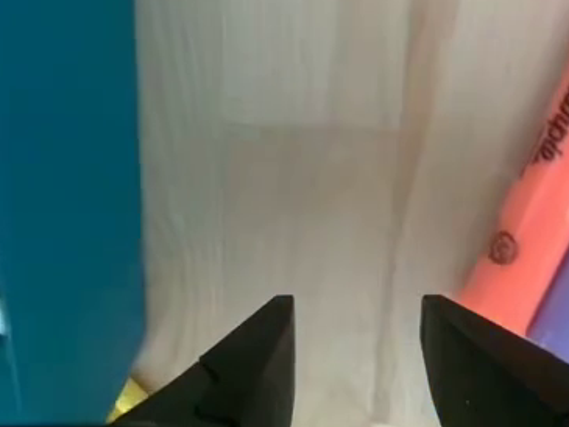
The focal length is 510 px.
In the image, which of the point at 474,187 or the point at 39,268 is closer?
the point at 39,268

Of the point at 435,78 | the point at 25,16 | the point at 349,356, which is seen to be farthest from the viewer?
the point at 349,356

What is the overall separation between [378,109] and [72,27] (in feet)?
0.24

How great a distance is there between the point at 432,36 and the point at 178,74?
2.65 inches

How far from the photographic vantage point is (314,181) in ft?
0.47

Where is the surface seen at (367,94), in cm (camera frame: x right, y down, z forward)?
(2.2, -3.1, 13.2)

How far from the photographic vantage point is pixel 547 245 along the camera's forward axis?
0.399ft

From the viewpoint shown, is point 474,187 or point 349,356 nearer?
point 474,187

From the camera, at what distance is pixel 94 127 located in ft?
0.37

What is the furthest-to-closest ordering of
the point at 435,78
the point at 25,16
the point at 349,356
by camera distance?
the point at 349,356 > the point at 435,78 > the point at 25,16

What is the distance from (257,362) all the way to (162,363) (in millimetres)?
106

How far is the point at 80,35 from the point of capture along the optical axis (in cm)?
10.3

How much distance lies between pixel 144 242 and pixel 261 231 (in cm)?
3.7

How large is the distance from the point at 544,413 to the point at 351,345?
100mm

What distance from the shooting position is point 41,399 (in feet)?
0.34

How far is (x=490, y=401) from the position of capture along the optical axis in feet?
0.24

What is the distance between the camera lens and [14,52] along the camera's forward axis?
0.08m

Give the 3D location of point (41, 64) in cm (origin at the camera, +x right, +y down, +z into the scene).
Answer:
(-4.2, -2.6, 8.9)

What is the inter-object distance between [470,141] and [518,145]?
0.01 metres

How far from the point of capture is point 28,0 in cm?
8.3

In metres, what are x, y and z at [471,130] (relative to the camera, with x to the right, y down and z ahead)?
(0.049, -0.022, 0.131)

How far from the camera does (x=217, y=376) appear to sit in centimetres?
7.0

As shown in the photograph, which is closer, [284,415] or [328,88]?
[284,415]
